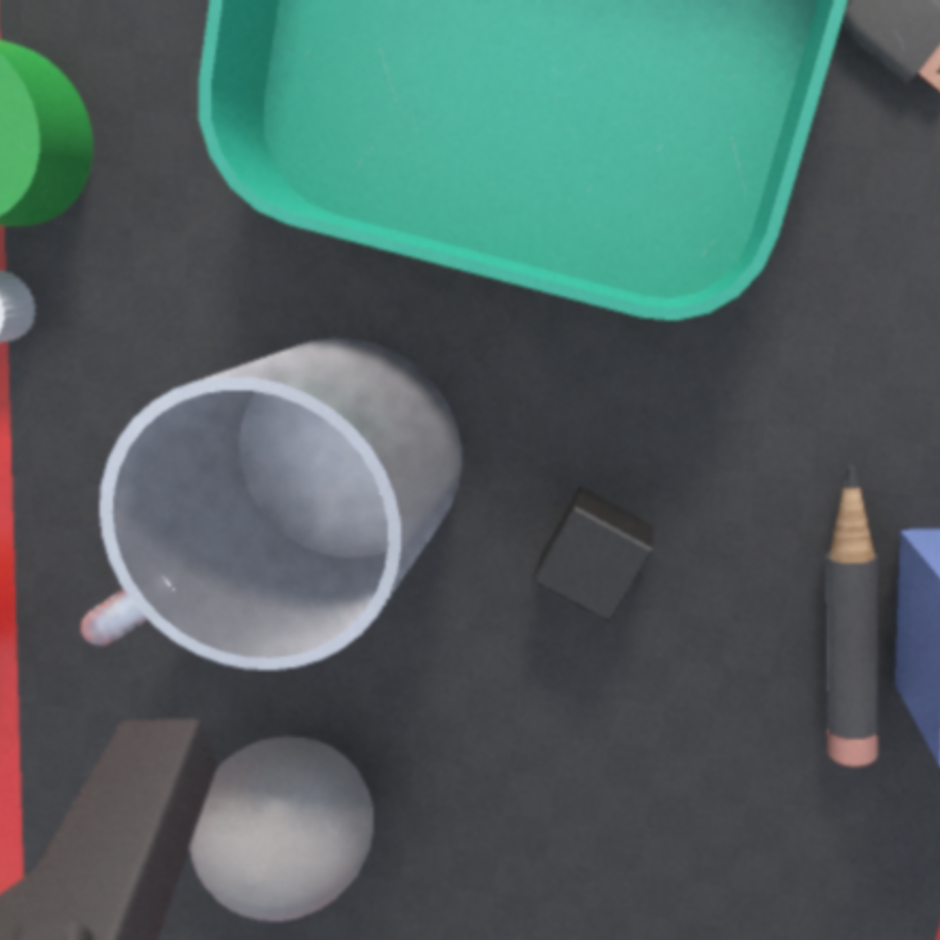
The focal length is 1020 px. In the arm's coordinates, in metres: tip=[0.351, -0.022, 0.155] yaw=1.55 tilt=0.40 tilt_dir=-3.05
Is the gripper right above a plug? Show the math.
Plug: at (911, 37)
Spot straight below the gripper: (648, 423)
Offset right in the picture ~ 0.073 m
Offset up in the picture ~ 0.108 m
Picture right, in the arm's axes = (cos(yaw), sin(yaw)) = (cos(1.55), sin(1.55)) = (0.021, 1.000)
Picture up, in the arm's axes = (-sin(yaw), cos(yaw)) = (-1.000, 0.021)
Move = offset right * picture right + offset up * picture up = 0.073 * (0.021, 1.000) + 0.108 * (-1.000, 0.021) = (-0.106, 0.075) m
New position = tip + move = (0.351, -0.022) + (-0.106, 0.075) = (0.245, 0.053) m
Length of the move = sqrt((-0.106)**2 + 0.075**2) = 0.130 m
Lined up (within 0.02 m)? 0.130 >= 0.02, so no
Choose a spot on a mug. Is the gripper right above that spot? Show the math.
Mug: at (276, 504)
Spot straight below the gripper: (648, 423)
Offset right in the picture ~ -0.119 m
Offset up in the picture ~ -0.023 m
Picture right, in the arm's axes = (cos(yaw), sin(yaw)) = (cos(1.55), sin(1.55)) = (0.021, 1.000)
Picture up, in the arm's axes = (-sin(yaw), cos(yaw)) = (-1.000, 0.021)
Move = offset right * picture right + offset up * picture up = -0.119 * (0.021, 1.000) + (-0.023) * (-1.000, 0.021) = (0.021, -0.119) m
New position = tip + move = (0.351, -0.022) + (0.021, -0.119) = (0.372, -0.141) m
Length of the move = sqrt(0.021**2 + (-0.119)**2) = 0.121 m
Lined up (within 0.02 m)? 0.121 >= 0.02, so no
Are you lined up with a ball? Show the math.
Ball: at (282, 828)
Spot straight below the gripper: (648, 423)
Offset right in the picture ~ -0.110 m
Offset up in the picture ~ -0.110 m
Picture right, in the arm's axes = (cos(yaw), sin(yaw)) = (cos(1.55), sin(1.55)) = (0.021, 1.000)
Picture up, in the arm's axes = (-sin(yaw), cos(yaw)) = (-1.000, 0.021)
Move = offset right * picture right + offset up * picture up = -0.110 * (0.021, 1.000) + (-0.110) * (-1.000, 0.021) = (0.108, -0.112) m
New position = tip + move = (0.351, -0.022) + (0.108, -0.112) = (0.459, -0.134) m
Length of the move = sqrt(0.108**2 + (-0.112)**2) = 0.156 m
Lined up (within 0.02 m)? 0.156 >= 0.02, so no
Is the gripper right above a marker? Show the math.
Marker: at (851, 634)
Spot straight below the gripper: (648, 423)
Offset right in the picture ~ 0.062 m
Offset up in the picture ~ -0.064 m
Picture right, in the arm's axes = (cos(yaw), sin(yaw)) = (cos(1.55), sin(1.55)) = (0.021, 1.000)
Picture up, in the arm's axes = (-sin(yaw), cos(yaw)) = (-1.000, 0.021)
Move = offset right * picture right + offset up * picture up = 0.062 * (0.021, 1.000) + (-0.064) * (-1.000, 0.021) = (0.065, 0.061) m
New position = tip + move = (0.351, -0.022) + (0.065, 0.061) = (0.416, 0.039) m
Length of the move = sqrt(0.065**2 + 0.061**2) = 0.089 m
Lined up (within 0.02 m)? 0.089 >= 0.02, so no
